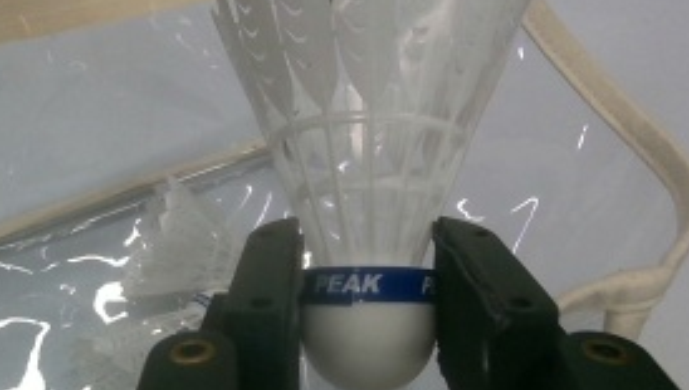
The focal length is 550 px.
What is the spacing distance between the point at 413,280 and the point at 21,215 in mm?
260

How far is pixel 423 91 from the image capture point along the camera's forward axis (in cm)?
9.2

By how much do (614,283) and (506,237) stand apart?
240 millimetres

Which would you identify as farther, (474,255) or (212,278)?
(212,278)

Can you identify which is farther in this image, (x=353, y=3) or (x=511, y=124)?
(x=511, y=124)

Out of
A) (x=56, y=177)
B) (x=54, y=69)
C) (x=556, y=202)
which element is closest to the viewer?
(x=56, y=177)

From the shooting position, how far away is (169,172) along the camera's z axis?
1.022 feet

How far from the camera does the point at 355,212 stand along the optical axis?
0.094 meters

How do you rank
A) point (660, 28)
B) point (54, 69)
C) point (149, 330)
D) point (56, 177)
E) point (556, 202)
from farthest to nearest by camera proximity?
point (660, 28) → point (556, 202) → point (54, 69) → point (56, 177) → point (149, 330)

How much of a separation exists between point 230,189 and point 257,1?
237mm

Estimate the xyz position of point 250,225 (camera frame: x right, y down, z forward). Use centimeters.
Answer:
(-5.5, 1.8, 31.6)

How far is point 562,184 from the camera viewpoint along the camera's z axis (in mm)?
397

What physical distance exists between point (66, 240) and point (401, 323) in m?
0.249

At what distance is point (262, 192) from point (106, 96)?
11.0 cm

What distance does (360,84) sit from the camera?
9.1 centimetres

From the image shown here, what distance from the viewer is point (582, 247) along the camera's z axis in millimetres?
378

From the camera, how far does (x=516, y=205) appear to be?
37.8 centimetres

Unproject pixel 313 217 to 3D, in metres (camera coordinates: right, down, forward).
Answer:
(-0.006, 0.004, 0.096)

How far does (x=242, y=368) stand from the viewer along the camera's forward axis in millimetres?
74

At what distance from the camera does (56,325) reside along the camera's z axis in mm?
266

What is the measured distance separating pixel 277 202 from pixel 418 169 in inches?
9.38

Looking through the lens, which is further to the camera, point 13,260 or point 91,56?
point 91,56

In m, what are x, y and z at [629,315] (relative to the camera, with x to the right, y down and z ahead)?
(0.069, 0.029, 0.134)
